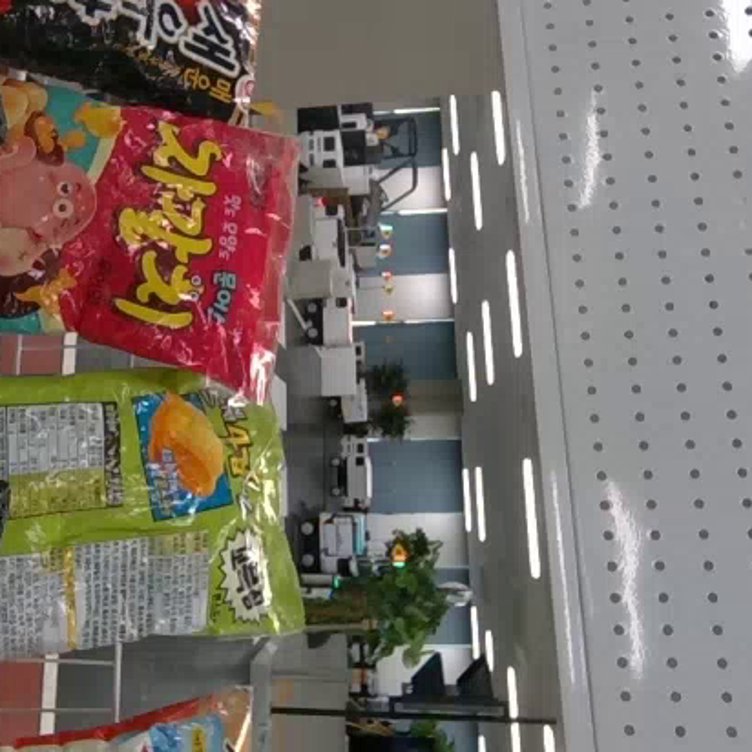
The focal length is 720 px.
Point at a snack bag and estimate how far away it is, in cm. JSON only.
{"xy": [143, 532], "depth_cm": 38.2}
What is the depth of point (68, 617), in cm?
36.6
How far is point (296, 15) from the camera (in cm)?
215.9
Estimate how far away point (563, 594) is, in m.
0.387
